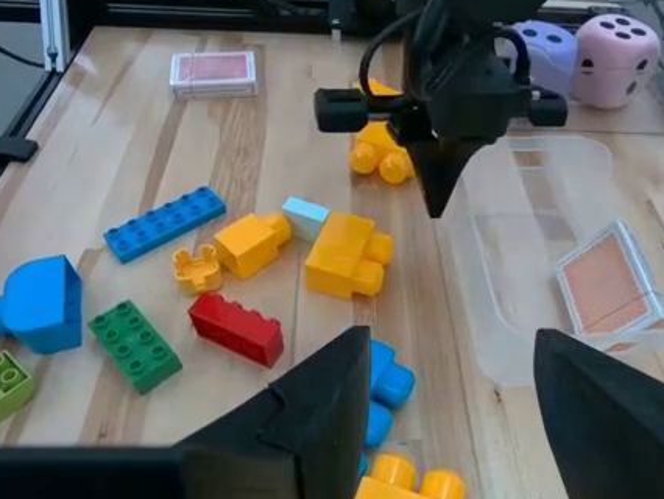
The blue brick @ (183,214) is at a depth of 437 mm.
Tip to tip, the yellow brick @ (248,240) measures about 62 mm.
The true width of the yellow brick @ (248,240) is 41 mm.
